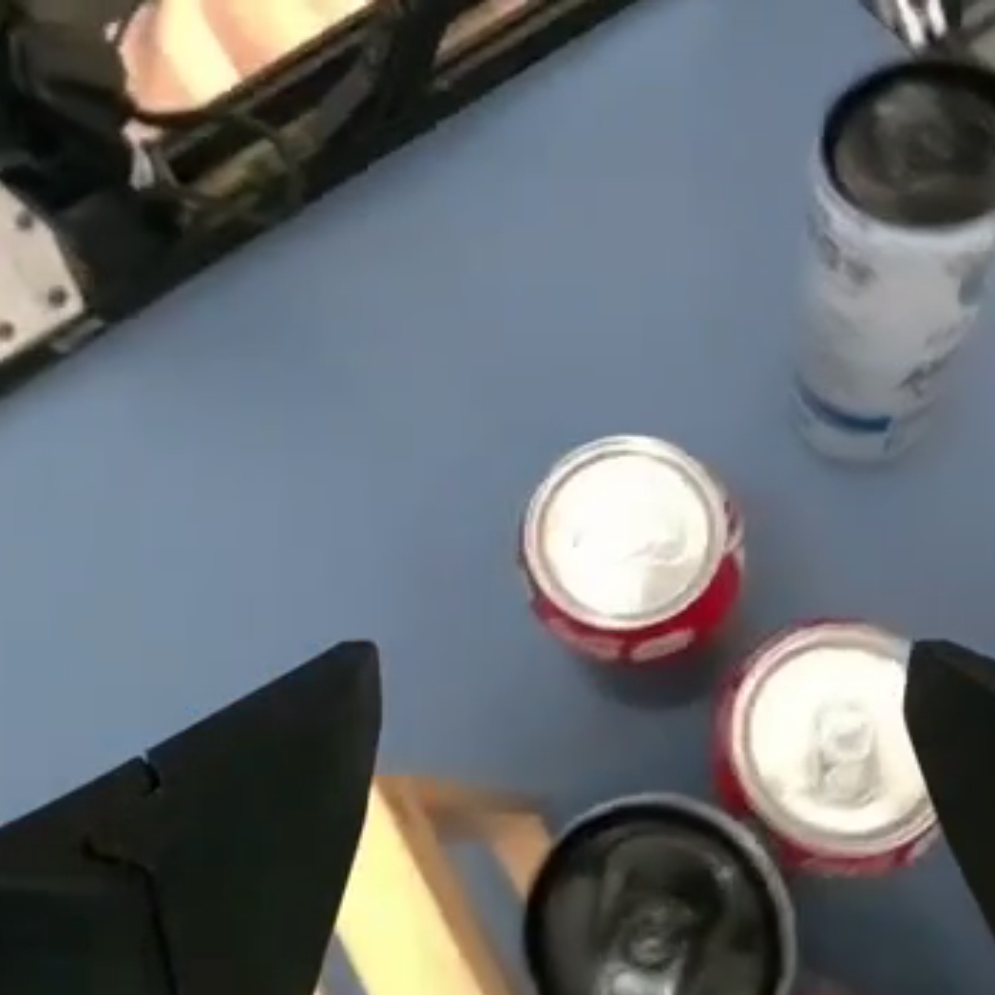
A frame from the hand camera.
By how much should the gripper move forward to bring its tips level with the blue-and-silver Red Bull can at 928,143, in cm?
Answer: 15.8
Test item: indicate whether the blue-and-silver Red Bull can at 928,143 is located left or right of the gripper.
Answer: right
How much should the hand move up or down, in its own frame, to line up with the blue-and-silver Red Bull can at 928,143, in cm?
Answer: up 6.6
